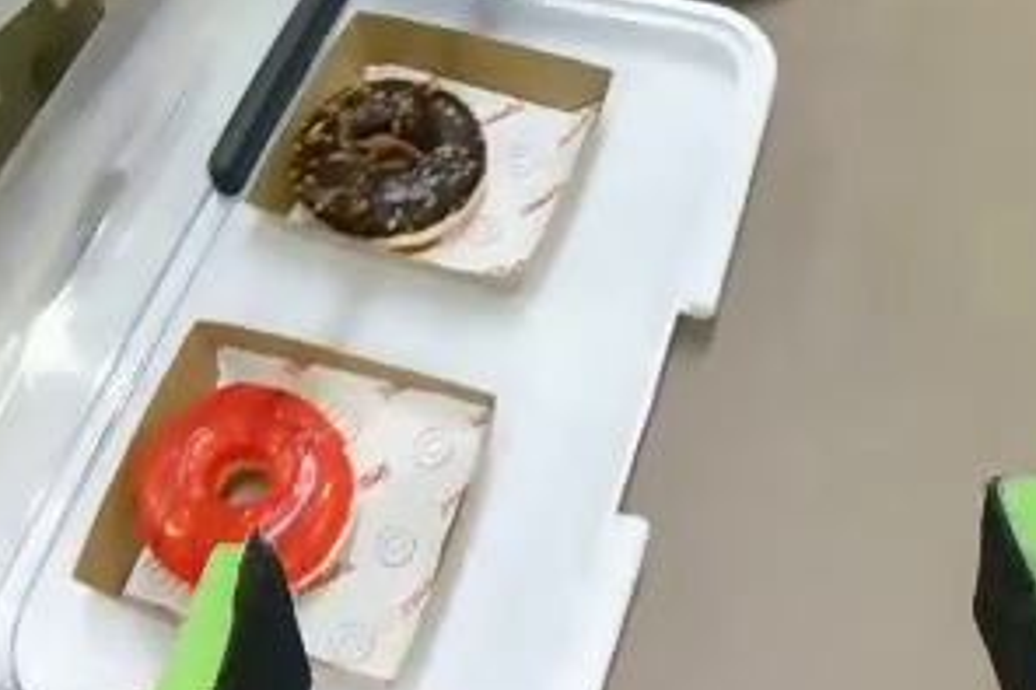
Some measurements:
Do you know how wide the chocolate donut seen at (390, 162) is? 9.1 centimetres.
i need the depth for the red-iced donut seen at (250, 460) 50.5 centimetres.
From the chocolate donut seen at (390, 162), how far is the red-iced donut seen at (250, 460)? 15.9 centimetres.
